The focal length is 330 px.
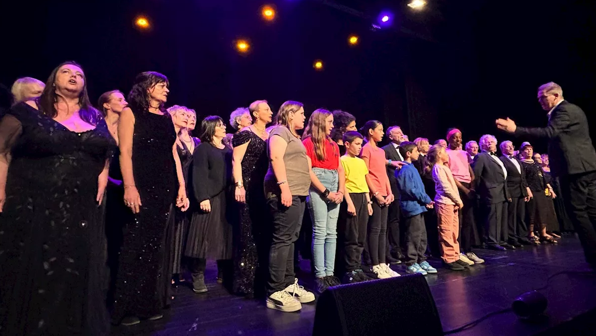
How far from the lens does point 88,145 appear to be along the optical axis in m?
1.79

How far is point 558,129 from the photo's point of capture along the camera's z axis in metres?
3.31

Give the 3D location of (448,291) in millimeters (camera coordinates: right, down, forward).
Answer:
(1311, 1068, 2873)

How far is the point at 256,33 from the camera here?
635cm

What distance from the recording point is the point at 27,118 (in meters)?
1.66

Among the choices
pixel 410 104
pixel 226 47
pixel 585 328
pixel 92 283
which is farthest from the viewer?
pixel 410 104

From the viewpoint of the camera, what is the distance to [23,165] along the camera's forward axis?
65.5 inches

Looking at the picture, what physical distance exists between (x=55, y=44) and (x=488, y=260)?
6.24 meters

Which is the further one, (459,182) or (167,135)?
(459,182)

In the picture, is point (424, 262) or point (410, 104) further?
point (410, 104)

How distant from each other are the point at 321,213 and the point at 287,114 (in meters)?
0.92

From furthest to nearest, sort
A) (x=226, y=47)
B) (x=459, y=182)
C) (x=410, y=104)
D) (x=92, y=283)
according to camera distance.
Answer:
(x=410, y=104) > (x=226, y=47) > (x=459, y=182) > (x=92, y=283)

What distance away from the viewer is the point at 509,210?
5456mm

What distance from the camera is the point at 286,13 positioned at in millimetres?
6458

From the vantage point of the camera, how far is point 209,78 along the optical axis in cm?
604

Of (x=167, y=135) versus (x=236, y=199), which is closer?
(x=167, y=135)

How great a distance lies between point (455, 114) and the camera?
28.6ft

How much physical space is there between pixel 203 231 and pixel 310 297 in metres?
1.25

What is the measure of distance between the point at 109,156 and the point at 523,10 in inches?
333

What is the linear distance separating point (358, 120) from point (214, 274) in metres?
5.01

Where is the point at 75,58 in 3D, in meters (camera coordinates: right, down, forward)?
(-2.99, -1.47, 4.52)

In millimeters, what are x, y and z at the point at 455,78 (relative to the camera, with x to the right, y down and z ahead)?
(4159, -2349, 8679)

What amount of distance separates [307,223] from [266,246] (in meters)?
0.93
